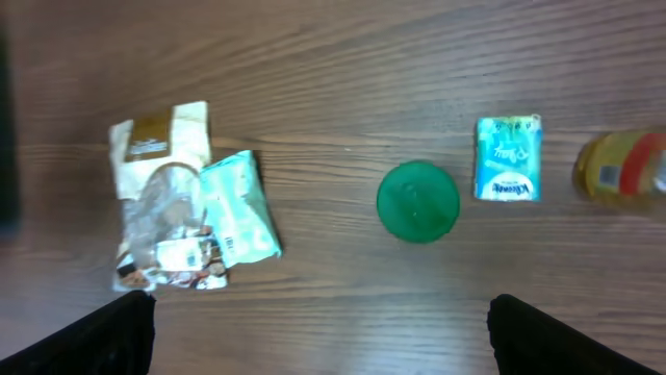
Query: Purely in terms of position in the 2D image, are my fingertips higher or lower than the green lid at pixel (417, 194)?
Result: The fingertips are lower in the 2D image.
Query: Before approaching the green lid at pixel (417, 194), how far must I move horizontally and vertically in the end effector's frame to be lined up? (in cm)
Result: Move 6.7 centimeters to the right and 4.4 centimeters down.
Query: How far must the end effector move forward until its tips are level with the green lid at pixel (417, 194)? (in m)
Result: Roughly 0.165 meters.
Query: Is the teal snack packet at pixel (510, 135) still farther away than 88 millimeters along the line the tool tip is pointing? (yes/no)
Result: Yes
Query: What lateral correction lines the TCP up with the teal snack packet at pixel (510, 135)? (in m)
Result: From here, 0.155 meters to the right.
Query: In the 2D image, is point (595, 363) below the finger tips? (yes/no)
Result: Yes.
